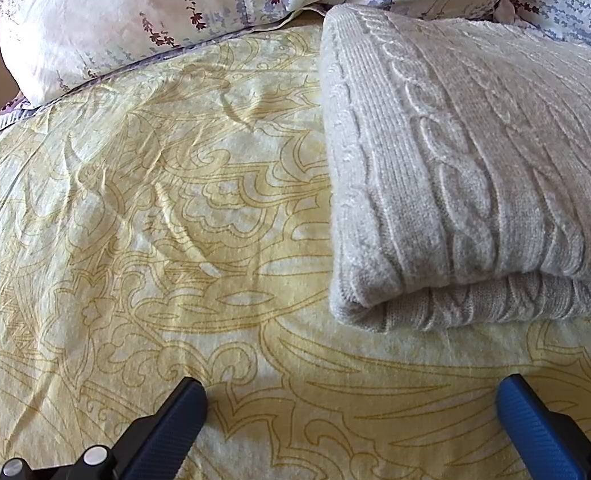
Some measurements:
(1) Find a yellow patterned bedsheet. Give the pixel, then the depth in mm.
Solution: (157,255), 150 mm
